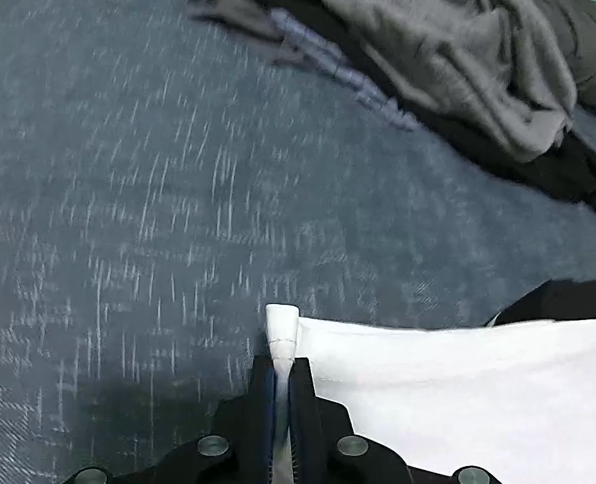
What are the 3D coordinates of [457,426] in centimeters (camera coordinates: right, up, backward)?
(5.9, -6.6, -12.5)

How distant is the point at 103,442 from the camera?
9.9 cm

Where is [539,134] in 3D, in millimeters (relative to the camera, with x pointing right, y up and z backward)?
(223, 100, -305)

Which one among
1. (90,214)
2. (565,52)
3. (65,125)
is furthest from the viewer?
(565,52)

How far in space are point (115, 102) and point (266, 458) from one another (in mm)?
196

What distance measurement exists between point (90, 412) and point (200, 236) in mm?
82

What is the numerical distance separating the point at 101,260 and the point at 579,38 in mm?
840

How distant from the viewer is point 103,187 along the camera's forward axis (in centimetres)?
15.6

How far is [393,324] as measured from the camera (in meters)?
0.166

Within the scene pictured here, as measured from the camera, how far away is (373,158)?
0.788 feet

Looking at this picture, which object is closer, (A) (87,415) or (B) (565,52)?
(A) (87,415)

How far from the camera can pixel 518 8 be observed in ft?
0.922

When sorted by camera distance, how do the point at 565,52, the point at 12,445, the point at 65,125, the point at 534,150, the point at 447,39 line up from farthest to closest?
the point at 565,52 > the point at 534,150 > the point at 447,39 > the point at 65,125 > the point at 12,445

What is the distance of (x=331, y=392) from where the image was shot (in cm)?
12.4

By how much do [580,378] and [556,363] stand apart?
25 millimetres

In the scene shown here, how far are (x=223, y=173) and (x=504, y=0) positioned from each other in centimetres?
31.2

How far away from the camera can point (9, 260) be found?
0.398 ft

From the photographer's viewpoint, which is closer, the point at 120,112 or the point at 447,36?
the point at 120,112

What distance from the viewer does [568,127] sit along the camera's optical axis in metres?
0.362

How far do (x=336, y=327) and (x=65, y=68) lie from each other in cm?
21.9

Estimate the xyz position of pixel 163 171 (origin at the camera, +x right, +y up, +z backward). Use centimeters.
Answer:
(-6.2, 3.3, -17.3)

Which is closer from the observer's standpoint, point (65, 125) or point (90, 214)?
point (90, 214)

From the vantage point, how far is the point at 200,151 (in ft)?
0.621
